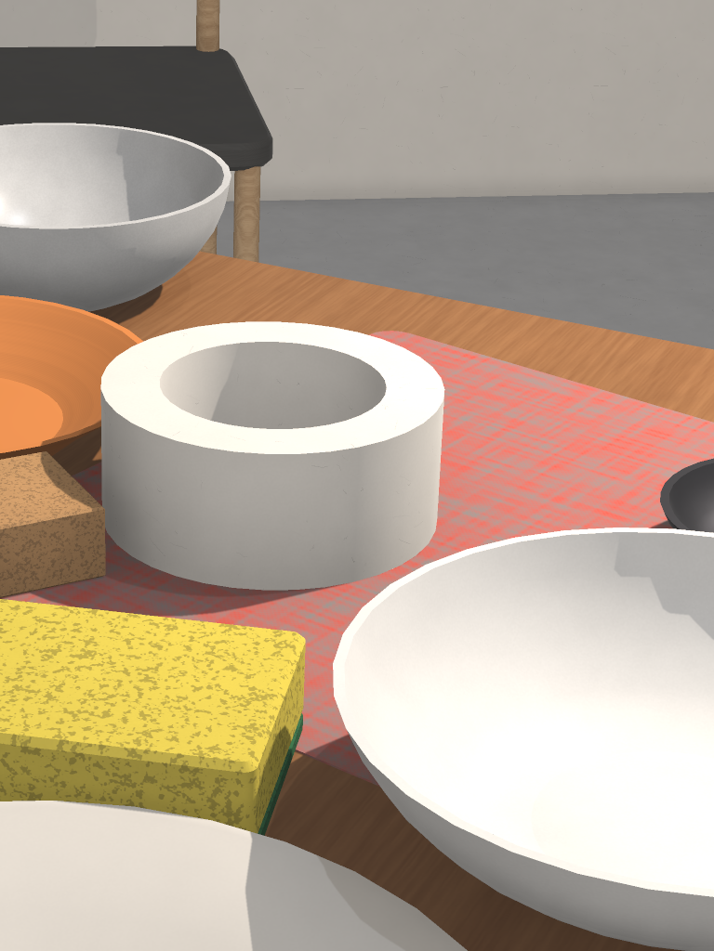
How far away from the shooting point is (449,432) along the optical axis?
0.864 meters

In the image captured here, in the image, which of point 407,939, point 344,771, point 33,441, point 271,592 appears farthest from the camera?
point 33,441

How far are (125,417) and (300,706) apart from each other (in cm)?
13.6

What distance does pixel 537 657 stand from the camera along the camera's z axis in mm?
670

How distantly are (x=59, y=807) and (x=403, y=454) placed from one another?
0.663 feet

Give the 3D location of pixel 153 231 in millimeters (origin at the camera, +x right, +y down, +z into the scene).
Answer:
(-81, -97, 921)

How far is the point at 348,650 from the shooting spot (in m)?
0.612

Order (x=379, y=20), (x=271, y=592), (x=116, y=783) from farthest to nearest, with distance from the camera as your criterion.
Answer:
1. (x=379, y=20)
2. (x=271, y=592)
3. (x=116, y=783)

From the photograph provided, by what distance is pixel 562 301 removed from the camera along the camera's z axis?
11.092ft

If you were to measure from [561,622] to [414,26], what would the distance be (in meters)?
3.093

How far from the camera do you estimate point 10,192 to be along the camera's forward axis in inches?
40.46

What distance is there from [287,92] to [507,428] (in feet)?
9.457

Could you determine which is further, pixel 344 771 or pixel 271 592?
pixel 271 592

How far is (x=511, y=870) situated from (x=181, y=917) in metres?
0.085

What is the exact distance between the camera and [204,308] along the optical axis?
0.973 metres

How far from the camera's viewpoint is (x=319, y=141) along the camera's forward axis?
12.234 feet

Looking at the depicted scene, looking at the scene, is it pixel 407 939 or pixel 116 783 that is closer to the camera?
pixel 407 939

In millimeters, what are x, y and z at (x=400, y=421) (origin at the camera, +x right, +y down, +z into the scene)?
(14, -18, 751)

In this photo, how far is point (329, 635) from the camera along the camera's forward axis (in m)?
0.718

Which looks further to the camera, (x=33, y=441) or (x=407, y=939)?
(x=33, y=441)

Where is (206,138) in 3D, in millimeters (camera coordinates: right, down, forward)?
(-160, -359, 2471)

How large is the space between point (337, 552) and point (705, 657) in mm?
130

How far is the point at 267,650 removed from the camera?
2.111 feet
